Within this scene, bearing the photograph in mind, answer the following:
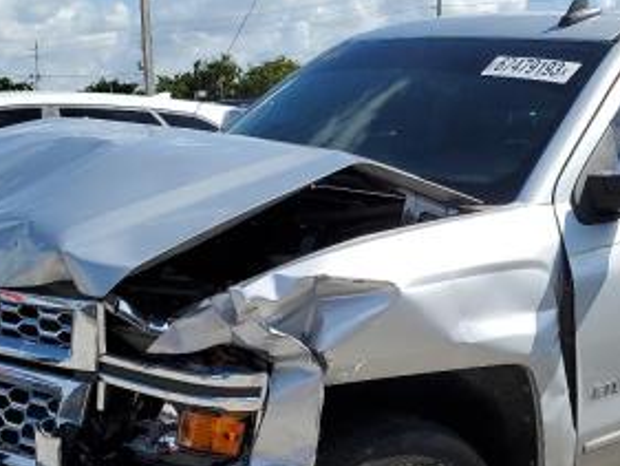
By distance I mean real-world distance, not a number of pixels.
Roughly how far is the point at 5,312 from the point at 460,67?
6.43 feet

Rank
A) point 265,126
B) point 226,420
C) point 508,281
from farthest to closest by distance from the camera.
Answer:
point 265,126
point 508,281
point 226,420

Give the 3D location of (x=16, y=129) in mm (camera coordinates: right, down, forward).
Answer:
(-970, -339, 4135)

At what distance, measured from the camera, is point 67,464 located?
111 inches

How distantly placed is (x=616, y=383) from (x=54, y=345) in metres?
1.72

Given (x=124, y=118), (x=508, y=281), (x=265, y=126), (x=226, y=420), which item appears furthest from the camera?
(x=124, y=118)

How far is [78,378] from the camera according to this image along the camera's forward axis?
9.27 feet

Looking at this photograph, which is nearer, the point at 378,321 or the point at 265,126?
the point at 378,321

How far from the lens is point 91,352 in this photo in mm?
2791

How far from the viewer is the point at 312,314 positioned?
9.34ft

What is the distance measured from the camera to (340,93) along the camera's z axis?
456 centimetres

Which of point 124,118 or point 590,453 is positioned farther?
point 124,118

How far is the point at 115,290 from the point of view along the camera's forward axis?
2.88 m

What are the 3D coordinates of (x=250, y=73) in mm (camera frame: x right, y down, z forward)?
(-2638, -7159, 55523)

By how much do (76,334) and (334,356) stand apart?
60cm

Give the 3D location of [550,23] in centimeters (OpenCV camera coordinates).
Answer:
(88, -77, 439)

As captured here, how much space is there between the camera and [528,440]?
3.43 metres

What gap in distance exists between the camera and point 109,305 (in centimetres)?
278

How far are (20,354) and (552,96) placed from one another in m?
1.90

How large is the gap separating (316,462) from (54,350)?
2.26ft

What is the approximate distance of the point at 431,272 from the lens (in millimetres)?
3093

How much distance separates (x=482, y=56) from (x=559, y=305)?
3.89 ft
